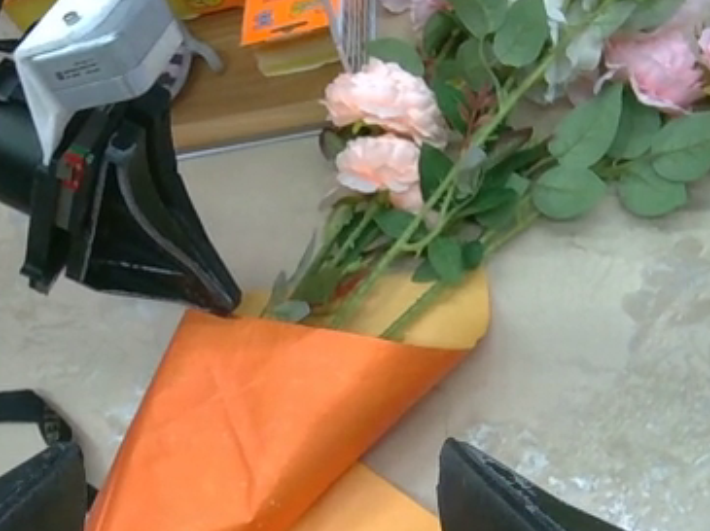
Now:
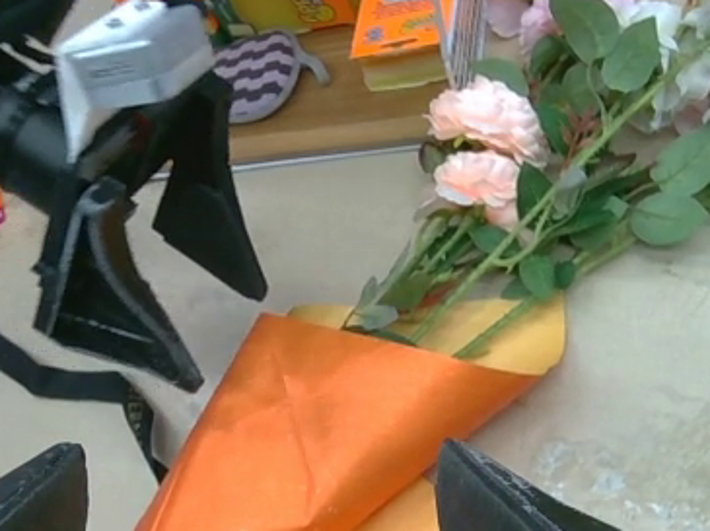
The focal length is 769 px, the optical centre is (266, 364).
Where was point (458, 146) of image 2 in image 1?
[357, 132]
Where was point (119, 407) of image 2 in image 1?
[35, 426]
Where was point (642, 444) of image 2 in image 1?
[562, 419]
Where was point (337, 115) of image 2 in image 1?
[234, 104]
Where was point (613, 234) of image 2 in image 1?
[517, 210]
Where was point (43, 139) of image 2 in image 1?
moved
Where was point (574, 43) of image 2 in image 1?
[465, 19]
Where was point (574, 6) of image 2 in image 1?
out of view
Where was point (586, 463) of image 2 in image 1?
[509, 444]
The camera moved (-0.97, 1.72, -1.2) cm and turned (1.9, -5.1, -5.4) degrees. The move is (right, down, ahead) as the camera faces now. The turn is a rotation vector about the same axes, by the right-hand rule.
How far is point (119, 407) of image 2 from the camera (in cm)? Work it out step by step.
Match in image 1: (35, 426)
Lens distortion: small
Corrected for the turn = (35, 426) rotated by (-1.9, 5.1, 5.4) degrees = (101, 432)
Disparity in y = 432 − 407 = 25 px
Pixels from centre = 432 − 364 = 68 px
Depth = (focal length × move down − pixels from centre × move ahead) ÷ disparity = (769 × 1.72 − 68 × (-1.2)) ÷ 25 = (1322.68 − (-81.6)) ÷ 25 = 1404.28 ÷ 25 = 56.2 cm
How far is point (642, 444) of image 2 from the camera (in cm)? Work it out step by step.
Match in image 1: (562, 419)
Lens distortion: small
Corrected for the turn = (562, 419) rotated by (-1.9, 5.1, 5.4) degrees = (637, 480)
Disparity in y = 480 − 444 = 36 px
Pixels from centre = 480 − 364 = 116 px
Depth = (focal length × move down − pixels from centre × move ahead) ÷ disparity = (769 × 1.72 − 116 × (-1.2)) ÷ 36 = (1322.68 − (-139.2)) ÷ 36 = 1461.88 ÷ 36 = 40.6 cm
